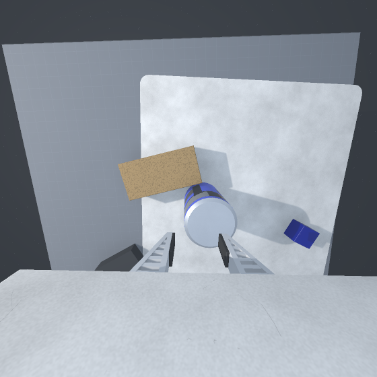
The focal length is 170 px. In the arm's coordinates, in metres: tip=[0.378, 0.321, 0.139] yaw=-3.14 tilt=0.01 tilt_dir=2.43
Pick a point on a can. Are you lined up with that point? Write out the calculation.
Can: at (207, 215)
Where the gripper would land: (193, 214)
Error right in the picture: about 0.017 m
Error up in the picture: about -0.001 m
Picture right, in the arm's axes = (cos(yaw), sin(yaw)) = (cos(-3.14), sin(-3.14)) = (-1.000, -0.002)
Picture up, in the arm's axes = (-sin(yaw), cos(yaw)) = (0.002, -1.000)
Move = error right * picture right + error up * picture up = 0.017 * (-1.000, -0.002) + (-0.001) * (0.002, -1.000) = (-0.017, 0.001) m
Target = tip + move = (0.378, 0.321) + (-0.017, 0.001) = (0.361, 0.322) m
Distance to move = sqrt((-0.017)^2 + 0.001^2) = 0.017 m
Lined up (within 0.02 m)? 0.017 < 0.02, so yes
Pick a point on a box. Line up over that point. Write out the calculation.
Box: at (160, 173)
Where the gripper would land: (193, 214)
Error right in the picture: about -0.049 m
Error up in the picture: about 0.040 m
Picture right, in the arm's axes = (cos(yaw), sin(yaw)) = (cos(-3.14), sin(-3.14)) = (-1.000, -0.002)
Picture up, in the arm's axes = (-sin(yaw), cos(yaw)) = (0.002, -1.000)
Move = error right * picture right + error up * picture up = -0.049 * (-1.000, -0.002) + 0.040 * (0.002, -1.000) = (0.049, -0.040) m
Target = tip + move = (0.378, 0.321) + (0.049, -0.040) = (0.427, 0.281) m
Distance to move = sqrt(0.049^2 + (-0.040)^2) = 0.063 m
Lined up to begin with (within 0.02 m)? 0.063 >= 0.02, so no
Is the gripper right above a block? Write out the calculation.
Block: at (121, 261)
Where the gripper would land: (193, 214)
Error right in the picture: about -0.125 m
Error up in the picture: about -0.129 m
Picture right, in the arm's axes = (cos(yaw), sin(yaw)) = (cos(-3.14), sin(-3.14)) = (-1.000, -0.002)
Picture up, in the arm's axes = (-sin(yaw), cos(yaw)) = (0.002, -1.000)
Move = error right * picture right + error up * picture up = -0.125 * (-1.000, -0.002) + (-0.129) * (0.002, -1.000) = (0.125, 0.129) m
Target = tip + move = (0.378, 0.321) + (0.125, 0.129) = (0.503, 0.450) m
Distance to move = sqrt(0.125^2 + 0.129^2) = 0.180 m
Lined up (within 0.02 m)? 0.180 >= 0.02, so no
